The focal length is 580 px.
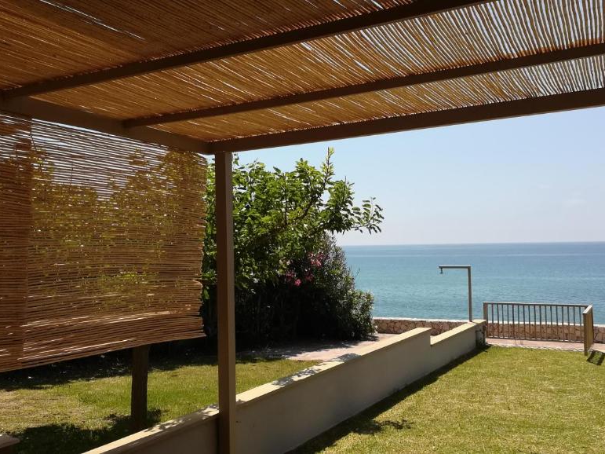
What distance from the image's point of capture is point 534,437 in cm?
559

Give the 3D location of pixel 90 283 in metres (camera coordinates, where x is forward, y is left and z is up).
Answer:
(3.41, 1.25, -0.33)

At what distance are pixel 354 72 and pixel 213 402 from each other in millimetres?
5097

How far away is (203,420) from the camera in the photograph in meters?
3.99

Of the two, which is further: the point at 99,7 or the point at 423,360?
the point at 423,360

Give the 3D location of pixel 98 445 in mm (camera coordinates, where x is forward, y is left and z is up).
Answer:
(5164, 1829, -1958)

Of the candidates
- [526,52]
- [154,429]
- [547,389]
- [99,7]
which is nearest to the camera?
[99,7]

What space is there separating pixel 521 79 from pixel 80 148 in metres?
2.40

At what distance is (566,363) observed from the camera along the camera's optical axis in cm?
934

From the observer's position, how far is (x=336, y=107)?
324cm

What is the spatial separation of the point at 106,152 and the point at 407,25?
6.68 feet

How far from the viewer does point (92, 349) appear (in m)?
3.35

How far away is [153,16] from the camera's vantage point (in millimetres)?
2122

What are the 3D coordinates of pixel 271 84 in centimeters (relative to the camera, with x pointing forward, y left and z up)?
(291, 15, 71)

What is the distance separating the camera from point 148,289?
3.76 m

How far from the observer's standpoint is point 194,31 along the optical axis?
2.25 m

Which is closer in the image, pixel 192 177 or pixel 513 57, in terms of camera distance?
pixel 513 57

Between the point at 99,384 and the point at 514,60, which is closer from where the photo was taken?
the point at 514,60

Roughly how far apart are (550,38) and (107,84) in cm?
200

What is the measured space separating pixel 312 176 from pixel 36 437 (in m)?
4.78

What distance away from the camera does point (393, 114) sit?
3.35 meters

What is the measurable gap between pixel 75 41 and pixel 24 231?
45.8 inches

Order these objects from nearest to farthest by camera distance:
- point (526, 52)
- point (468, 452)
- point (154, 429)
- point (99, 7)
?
point (99, 7), point (526, 52), point (154, 429), point (468, 452)
